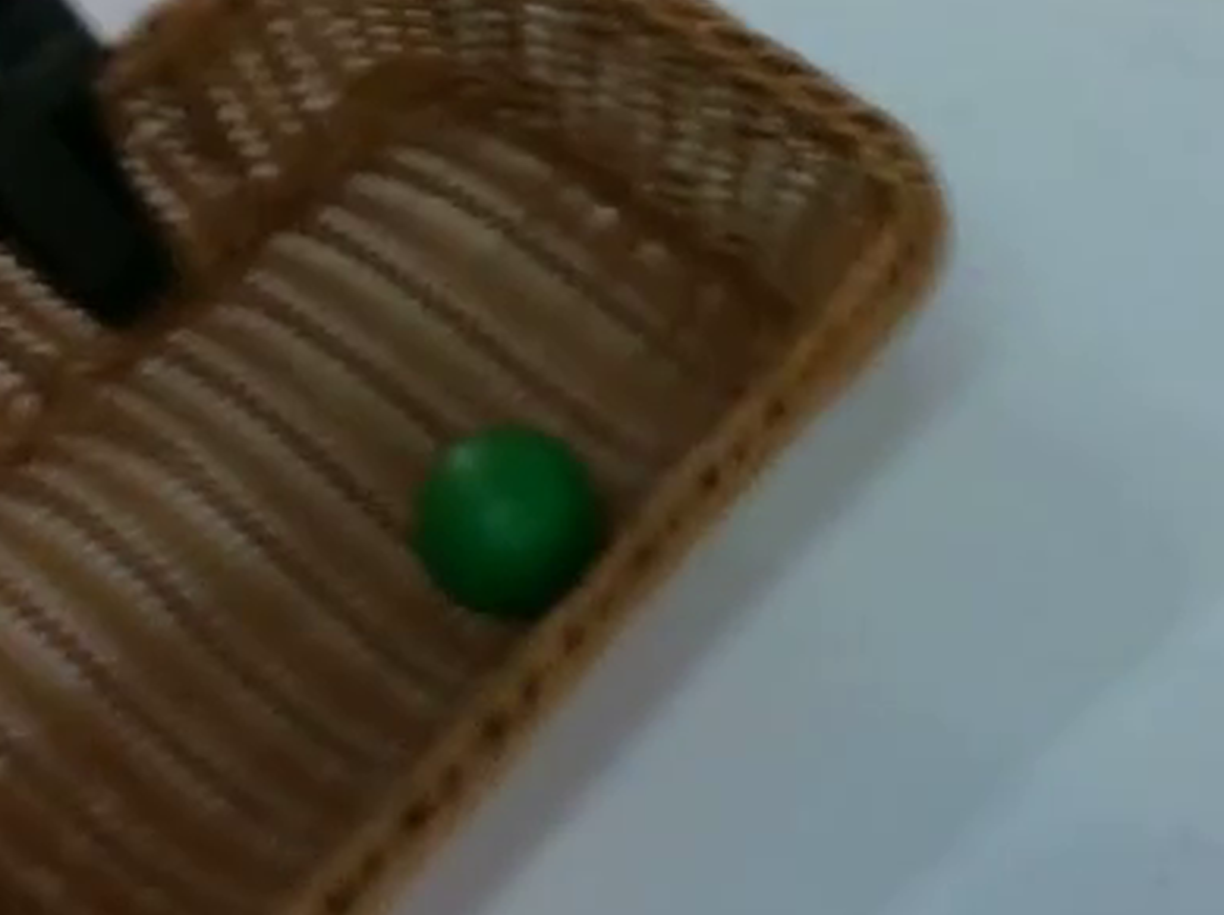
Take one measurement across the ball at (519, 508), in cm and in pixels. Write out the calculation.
Actual size ≈ 5.0 cm
Opposite edges: (440, 587), (574, 454)
Size in pixels = √((574 − 440)² + (587 − 454)²) = 189 px
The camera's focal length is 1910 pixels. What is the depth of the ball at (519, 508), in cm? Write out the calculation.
Distance from the camera = focal length × actual size / size in pixels = 1910 × 5.0 / 189 = 50.5 cm
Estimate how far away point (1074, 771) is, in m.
0.504
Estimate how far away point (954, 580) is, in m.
0.535
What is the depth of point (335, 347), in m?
0.569
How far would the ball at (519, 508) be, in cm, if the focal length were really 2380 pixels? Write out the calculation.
Distance from the camera = focal length × actual size / size in pixels = 2380 × 5.0 / 189 = 63.0 cm
